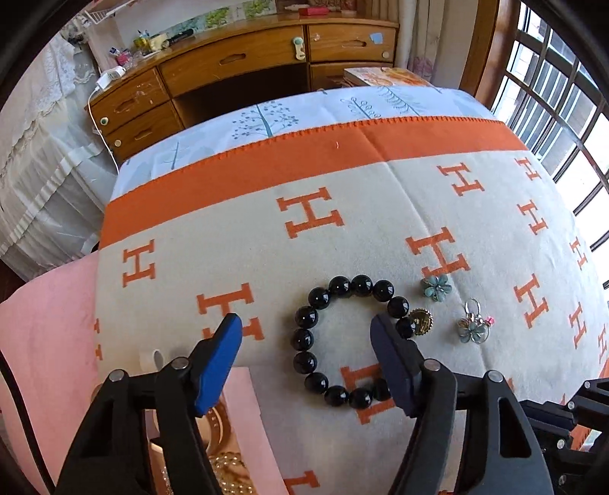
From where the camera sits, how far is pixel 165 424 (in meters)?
0.04

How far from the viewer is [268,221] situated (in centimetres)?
19.5

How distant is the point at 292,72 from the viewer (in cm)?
65.7

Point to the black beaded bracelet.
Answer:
(343,343)

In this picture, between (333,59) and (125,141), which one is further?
(125,141)

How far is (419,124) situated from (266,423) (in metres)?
0.35

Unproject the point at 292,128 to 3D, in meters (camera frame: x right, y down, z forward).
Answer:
(-0.013, -0.156, 0.251)

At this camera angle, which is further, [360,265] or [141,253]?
[141,253]

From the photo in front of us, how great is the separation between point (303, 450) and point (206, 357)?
0.11 metres

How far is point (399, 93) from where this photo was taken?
28.4 cm

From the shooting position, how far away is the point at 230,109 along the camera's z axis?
802mm

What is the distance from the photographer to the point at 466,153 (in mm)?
218

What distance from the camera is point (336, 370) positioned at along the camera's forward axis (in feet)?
0.47

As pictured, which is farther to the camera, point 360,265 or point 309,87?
point 309,87

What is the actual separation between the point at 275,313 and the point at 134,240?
174 mm

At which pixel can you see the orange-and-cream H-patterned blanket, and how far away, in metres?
(362, 229), 0.185 metres

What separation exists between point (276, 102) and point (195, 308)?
0.29m

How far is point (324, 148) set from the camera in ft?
0.75

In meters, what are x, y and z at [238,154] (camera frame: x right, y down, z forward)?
(-0.072, -0.115, 0.235)
